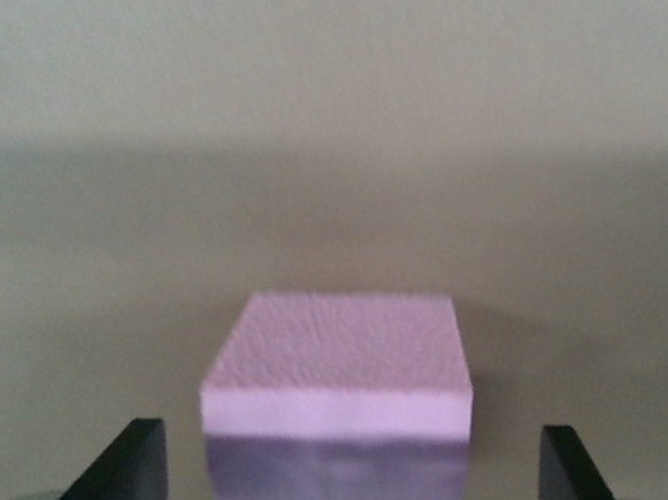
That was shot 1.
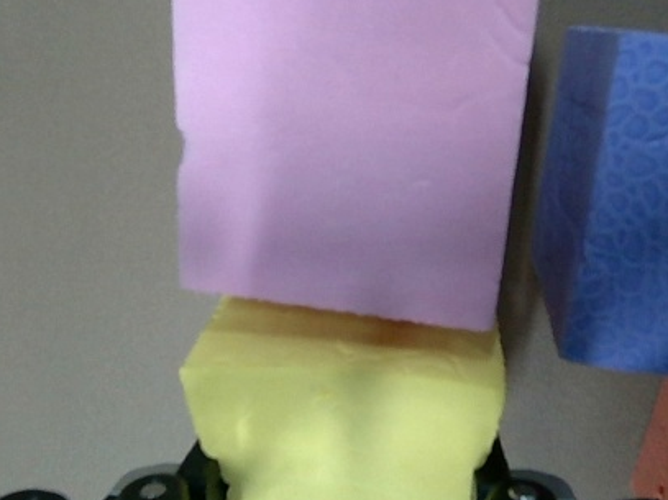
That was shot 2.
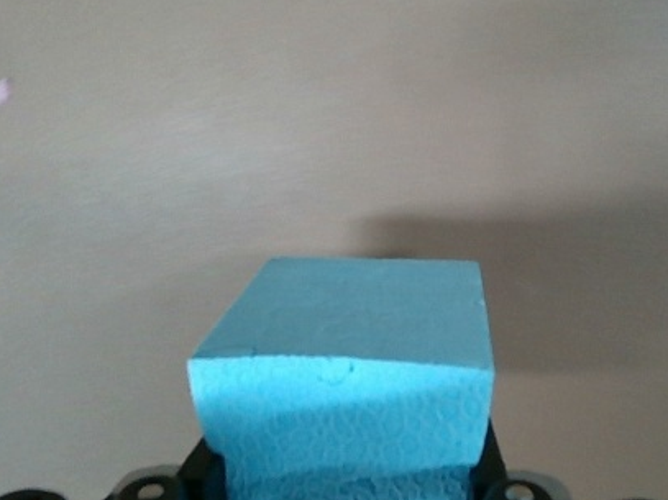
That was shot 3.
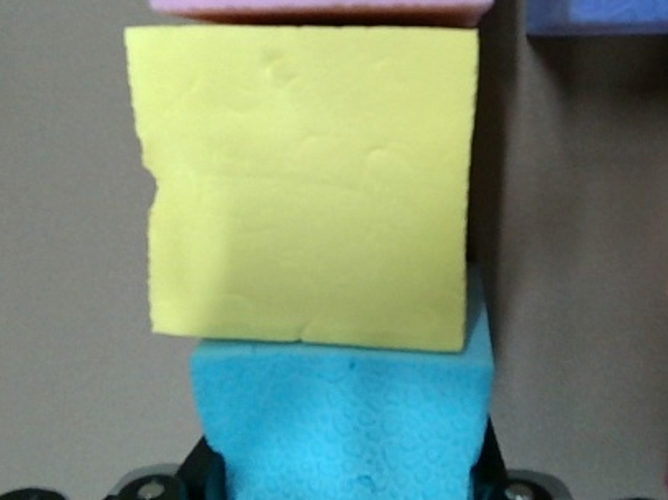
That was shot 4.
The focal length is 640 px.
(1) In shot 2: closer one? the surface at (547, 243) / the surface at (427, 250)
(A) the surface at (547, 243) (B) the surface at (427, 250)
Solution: B
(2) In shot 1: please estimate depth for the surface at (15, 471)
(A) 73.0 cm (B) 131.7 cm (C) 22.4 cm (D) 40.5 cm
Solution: C
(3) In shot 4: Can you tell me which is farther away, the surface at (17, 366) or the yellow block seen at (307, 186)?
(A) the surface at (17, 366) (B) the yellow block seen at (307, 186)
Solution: A
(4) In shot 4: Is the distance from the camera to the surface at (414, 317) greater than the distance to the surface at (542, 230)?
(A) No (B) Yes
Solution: A
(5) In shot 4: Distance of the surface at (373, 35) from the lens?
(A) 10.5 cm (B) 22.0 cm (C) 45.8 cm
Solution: A
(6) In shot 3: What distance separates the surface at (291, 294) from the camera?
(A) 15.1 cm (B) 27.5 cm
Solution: A
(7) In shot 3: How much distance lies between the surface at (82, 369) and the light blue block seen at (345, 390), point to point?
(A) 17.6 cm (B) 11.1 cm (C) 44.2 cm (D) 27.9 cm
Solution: A
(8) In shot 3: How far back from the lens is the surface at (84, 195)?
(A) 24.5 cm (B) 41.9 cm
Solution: A
